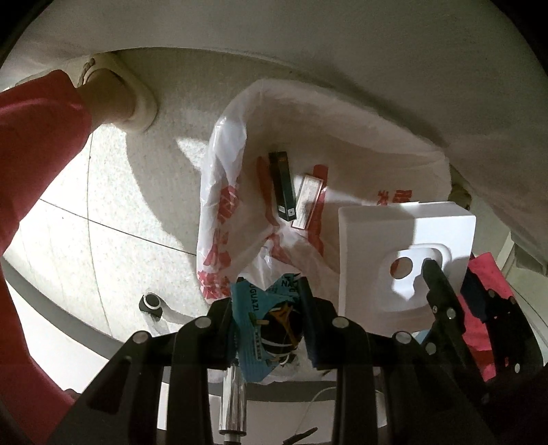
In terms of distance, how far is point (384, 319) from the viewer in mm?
128

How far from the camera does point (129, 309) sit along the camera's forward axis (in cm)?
48.4

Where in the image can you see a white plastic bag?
(226, 212)

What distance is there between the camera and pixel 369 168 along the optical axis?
0.904ft

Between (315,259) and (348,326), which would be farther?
(315,259)

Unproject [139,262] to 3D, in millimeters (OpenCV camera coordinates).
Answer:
(-314, 76, 422)

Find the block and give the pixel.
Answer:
(408, 253)

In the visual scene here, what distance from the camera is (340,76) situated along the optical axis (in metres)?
0.113

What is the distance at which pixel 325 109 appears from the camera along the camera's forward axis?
13.0 centimetres

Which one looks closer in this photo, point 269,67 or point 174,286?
point 269,67

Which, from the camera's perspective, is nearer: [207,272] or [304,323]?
[304,323]

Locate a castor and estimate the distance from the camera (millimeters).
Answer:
(151,301), 435 millimeters

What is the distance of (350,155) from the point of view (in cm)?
30.2

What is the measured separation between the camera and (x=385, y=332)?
0.130m

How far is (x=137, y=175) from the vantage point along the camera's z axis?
34.2 centimetres

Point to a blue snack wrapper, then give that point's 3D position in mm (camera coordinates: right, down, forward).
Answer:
[250,329], at (-9, 42, 83)

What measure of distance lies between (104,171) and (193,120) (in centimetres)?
22.9

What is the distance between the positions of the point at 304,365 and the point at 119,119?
0.824m

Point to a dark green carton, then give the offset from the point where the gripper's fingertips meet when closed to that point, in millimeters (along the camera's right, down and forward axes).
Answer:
[283, 187], offset (18, -105, 207)

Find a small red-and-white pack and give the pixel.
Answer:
(307, 202)

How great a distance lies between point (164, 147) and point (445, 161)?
413mm

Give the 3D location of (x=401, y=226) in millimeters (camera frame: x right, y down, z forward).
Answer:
(70, -2, 99)

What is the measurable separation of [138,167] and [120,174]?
0.051 m
